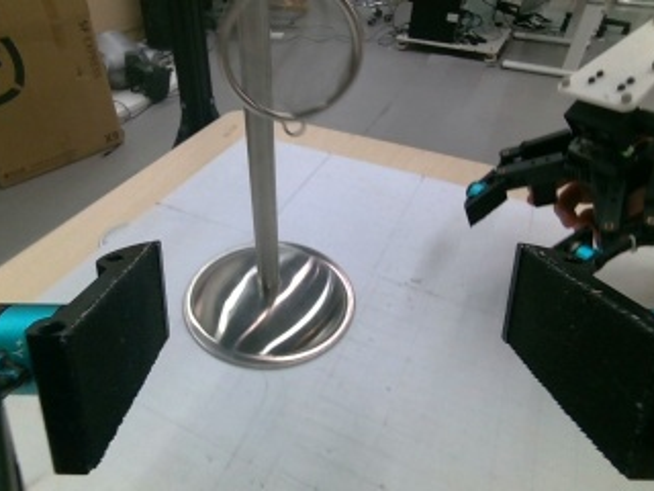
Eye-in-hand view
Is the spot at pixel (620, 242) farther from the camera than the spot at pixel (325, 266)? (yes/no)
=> no
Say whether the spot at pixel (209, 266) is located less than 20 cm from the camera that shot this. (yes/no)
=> no
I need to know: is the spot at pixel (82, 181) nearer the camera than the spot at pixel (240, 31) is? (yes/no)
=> no
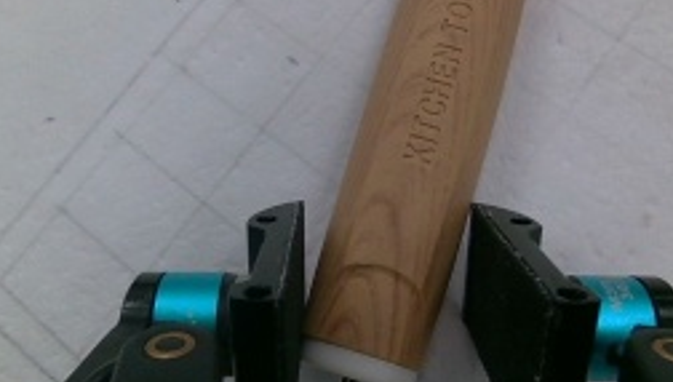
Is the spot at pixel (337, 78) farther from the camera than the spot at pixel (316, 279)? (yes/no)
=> yes
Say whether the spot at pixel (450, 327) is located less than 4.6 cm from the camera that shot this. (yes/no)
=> no
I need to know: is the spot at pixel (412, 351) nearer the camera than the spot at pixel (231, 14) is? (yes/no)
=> yes
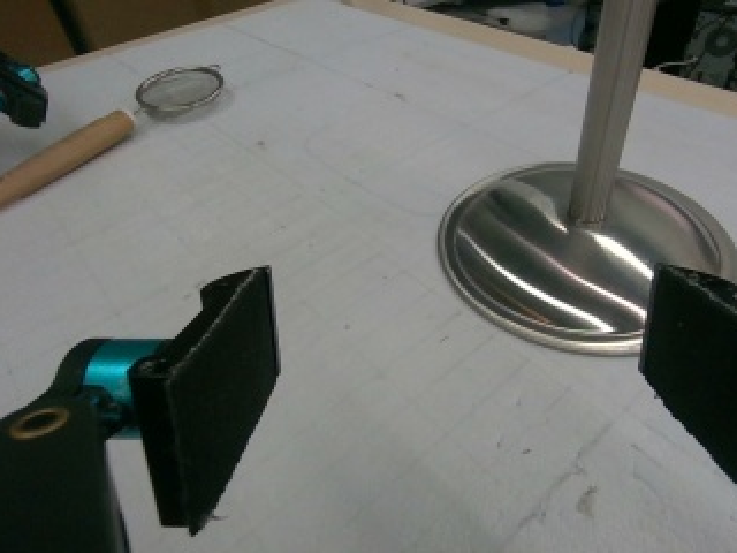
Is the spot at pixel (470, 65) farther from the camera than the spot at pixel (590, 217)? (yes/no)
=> yes
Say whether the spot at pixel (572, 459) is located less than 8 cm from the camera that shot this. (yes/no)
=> no
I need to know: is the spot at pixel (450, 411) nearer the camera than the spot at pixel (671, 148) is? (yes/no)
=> yes
